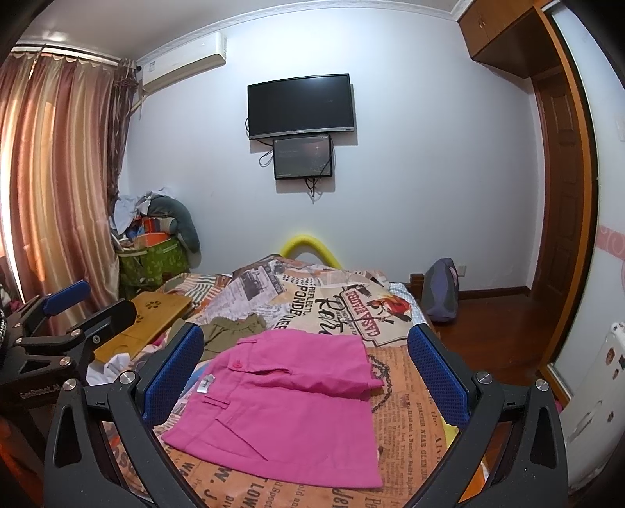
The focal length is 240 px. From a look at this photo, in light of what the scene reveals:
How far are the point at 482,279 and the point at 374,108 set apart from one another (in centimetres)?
161.7

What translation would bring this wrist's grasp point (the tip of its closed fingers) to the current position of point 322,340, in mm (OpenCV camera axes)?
(39, 163, 438)

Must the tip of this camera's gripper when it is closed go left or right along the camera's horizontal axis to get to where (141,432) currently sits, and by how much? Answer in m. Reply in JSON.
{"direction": "left", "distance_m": 0.046}

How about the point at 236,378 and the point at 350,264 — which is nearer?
the point at 236,378

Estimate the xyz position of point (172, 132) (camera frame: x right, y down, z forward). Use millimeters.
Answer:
(-1146, -1084, 1633)

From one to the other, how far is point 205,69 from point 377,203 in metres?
1.807

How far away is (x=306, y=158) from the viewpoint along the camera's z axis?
150.6 cm

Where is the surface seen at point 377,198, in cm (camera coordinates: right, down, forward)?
(49.9, -42.1, 160.0)

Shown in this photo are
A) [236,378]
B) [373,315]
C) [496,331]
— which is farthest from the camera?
[496,331]

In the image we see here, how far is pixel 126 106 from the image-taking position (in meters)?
1.447

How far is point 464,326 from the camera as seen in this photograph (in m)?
1.379

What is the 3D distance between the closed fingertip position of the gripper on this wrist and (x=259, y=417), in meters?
0.288

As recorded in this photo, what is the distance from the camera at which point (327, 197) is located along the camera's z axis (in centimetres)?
164.7

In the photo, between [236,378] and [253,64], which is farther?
[253,64]

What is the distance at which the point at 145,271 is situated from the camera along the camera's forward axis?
1.511 metres

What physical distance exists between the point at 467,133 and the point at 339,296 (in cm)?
161.5

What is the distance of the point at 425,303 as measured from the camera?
1.491 meters

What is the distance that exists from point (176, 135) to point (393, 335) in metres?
2.101

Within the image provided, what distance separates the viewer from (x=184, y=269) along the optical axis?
1.855 metres

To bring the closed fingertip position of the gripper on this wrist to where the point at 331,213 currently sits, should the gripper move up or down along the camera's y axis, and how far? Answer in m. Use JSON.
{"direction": "up", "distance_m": 0.360}

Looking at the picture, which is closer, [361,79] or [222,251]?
[361,79]

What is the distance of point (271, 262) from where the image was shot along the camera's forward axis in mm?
1038

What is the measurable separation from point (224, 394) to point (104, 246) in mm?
1807

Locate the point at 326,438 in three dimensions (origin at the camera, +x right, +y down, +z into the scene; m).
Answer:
(0.031, 0.269, 0.289)

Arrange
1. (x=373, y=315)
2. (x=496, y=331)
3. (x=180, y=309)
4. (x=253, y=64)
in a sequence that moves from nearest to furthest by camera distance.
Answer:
1. (x=373, y=315)
2. (x=180, y=309)
3. (x=496, y=331)
4. (x=253, y=64)

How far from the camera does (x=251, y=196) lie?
1.720m

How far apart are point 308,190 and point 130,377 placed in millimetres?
1673
